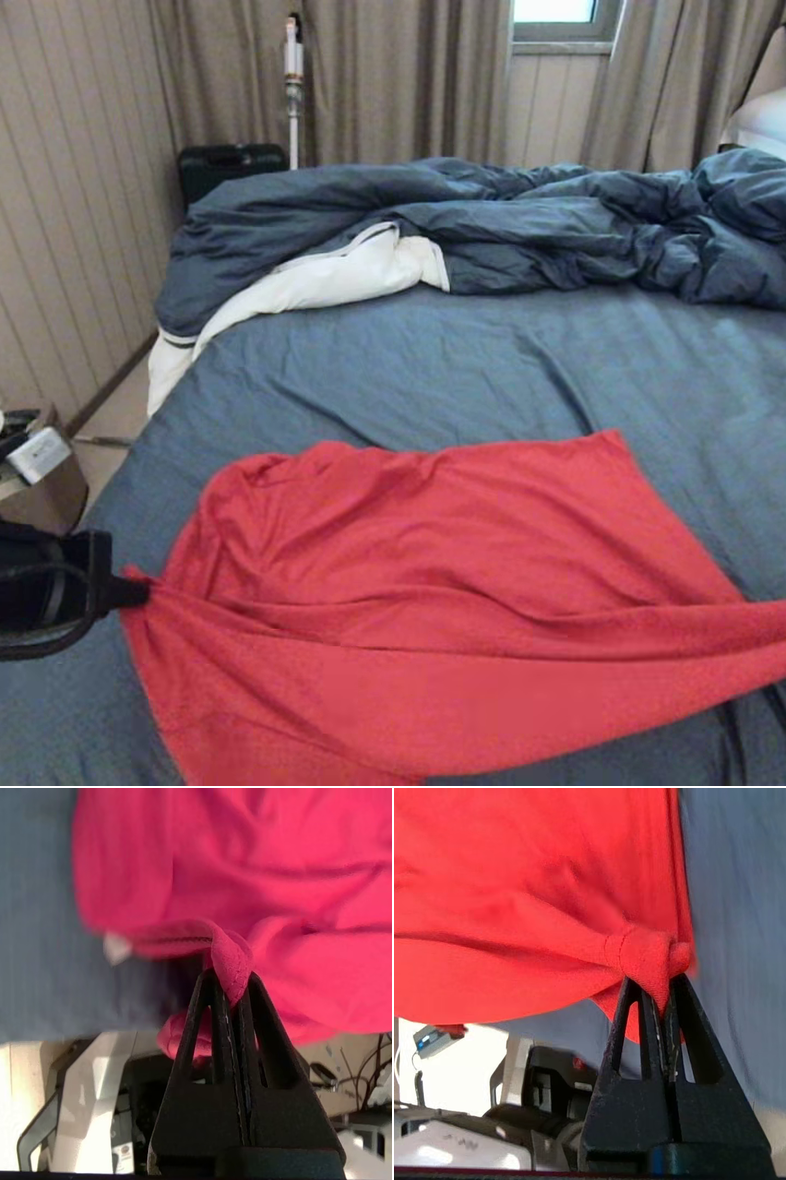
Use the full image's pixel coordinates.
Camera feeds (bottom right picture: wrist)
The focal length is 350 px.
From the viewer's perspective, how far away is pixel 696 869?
0.20 metres

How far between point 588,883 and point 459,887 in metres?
0.12

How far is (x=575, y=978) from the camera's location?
0.22m

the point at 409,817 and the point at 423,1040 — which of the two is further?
the point at 423,1040

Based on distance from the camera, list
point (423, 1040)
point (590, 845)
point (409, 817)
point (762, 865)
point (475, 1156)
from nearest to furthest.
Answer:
point (762, 865), point (590, 845), point (409, 817), point (475, 1156), point (423, 1040)

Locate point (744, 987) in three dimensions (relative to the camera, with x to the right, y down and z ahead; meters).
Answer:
(0.093, 0.002, 0.205)

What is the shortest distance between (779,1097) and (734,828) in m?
0.17

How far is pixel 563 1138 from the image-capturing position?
471 mm

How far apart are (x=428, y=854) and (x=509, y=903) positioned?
11.7 cm

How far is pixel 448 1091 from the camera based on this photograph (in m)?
1.31

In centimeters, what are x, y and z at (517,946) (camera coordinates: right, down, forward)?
(-5.1, -2.6, 25.6)

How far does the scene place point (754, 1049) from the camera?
0.701 ft

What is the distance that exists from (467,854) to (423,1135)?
373 mm

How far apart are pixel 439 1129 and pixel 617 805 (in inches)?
18.38

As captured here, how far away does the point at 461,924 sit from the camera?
0.29 m

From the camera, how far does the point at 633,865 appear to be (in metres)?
0.22

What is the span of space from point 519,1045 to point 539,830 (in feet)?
1.98

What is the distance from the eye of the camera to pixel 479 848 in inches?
11.81

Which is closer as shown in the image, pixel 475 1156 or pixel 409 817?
pixel 409 817

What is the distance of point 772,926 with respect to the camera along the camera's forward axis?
0.19m

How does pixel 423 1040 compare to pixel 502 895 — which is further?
pixel 423 1040

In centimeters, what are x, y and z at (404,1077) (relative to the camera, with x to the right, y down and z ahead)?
(-69.8, 35.7, 140.9)

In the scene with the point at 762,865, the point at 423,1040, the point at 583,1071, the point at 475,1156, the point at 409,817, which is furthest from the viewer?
the point at 423,1040
